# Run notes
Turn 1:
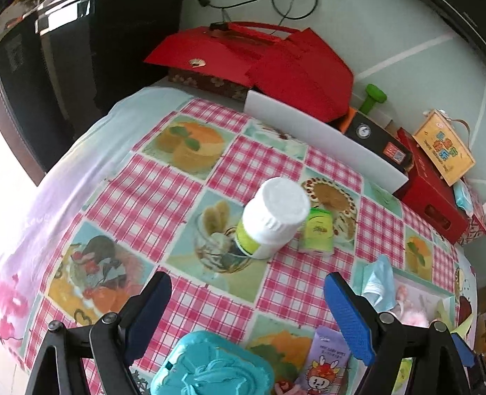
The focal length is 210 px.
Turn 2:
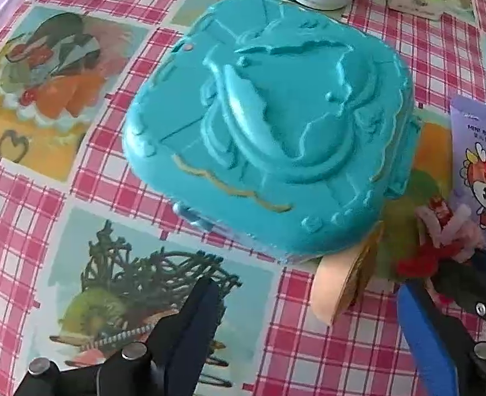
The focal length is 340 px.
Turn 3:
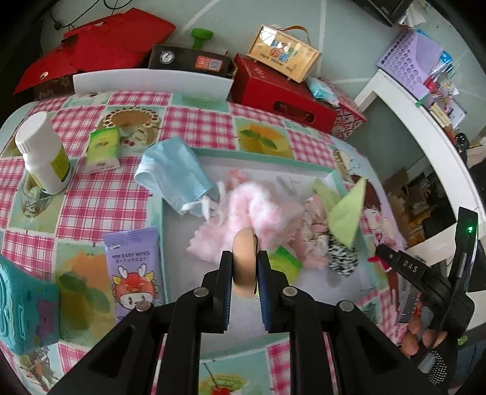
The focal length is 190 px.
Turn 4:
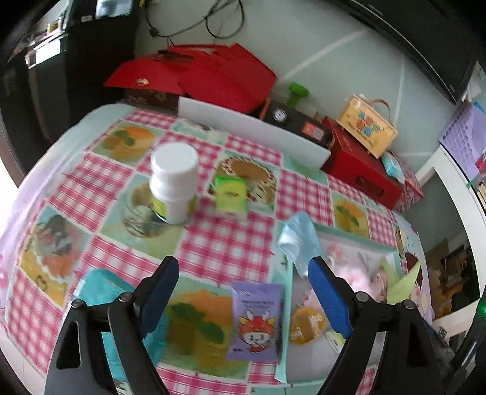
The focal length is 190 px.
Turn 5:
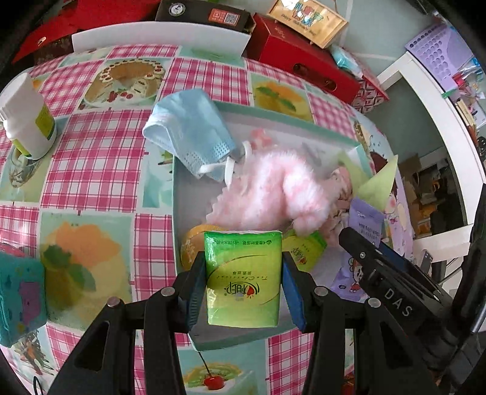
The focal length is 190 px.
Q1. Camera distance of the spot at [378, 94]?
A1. 0.444 m

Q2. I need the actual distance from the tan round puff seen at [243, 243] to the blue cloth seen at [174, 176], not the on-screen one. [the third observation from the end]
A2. 0.110 m

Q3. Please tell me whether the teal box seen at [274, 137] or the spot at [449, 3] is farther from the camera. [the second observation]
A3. The spot at [449, 3]

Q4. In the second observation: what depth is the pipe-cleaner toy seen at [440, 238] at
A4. 0.147 m

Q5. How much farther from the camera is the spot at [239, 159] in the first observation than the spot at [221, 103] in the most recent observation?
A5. 0.159 m

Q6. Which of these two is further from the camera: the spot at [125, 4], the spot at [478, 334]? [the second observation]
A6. The spot at [125, 4]

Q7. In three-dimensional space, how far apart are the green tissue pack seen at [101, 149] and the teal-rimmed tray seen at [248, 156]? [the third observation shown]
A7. 0.206 m

